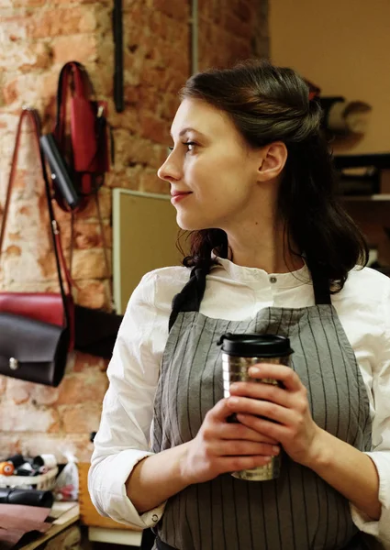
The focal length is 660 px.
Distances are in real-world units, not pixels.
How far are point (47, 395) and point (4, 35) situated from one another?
1.12m

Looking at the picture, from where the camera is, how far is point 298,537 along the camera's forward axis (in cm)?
100

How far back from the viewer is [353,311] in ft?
3.65

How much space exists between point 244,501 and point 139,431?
0.22 meters

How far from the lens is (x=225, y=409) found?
0.86 metres

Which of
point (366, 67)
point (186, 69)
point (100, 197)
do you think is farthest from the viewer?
point (366, 67)

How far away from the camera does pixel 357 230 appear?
1212mm

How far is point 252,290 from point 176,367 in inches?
7.6

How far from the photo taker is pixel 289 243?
1.19m

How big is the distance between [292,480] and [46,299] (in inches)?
45.1

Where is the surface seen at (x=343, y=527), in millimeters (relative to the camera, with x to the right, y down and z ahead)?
(228, 387, 1014)

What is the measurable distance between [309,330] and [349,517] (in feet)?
0.97

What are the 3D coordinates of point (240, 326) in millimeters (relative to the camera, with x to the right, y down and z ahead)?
(76, 86, 1097)

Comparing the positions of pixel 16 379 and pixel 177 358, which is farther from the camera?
pixel 16 379

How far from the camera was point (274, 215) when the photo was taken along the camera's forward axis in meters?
1.17

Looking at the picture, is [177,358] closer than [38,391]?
Yes

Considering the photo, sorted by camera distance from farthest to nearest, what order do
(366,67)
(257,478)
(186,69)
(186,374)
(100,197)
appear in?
(366,67) → (186,69) → (100,197) → (186,374) → (257,478)

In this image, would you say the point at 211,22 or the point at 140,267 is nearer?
the point at 140,267

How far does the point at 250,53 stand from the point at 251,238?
7.68ft

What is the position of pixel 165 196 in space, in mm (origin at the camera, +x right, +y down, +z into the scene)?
(-102, -273, 2303)

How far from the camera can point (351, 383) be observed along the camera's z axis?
1.04 m

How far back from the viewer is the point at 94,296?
1.99m

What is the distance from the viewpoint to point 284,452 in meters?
1.01
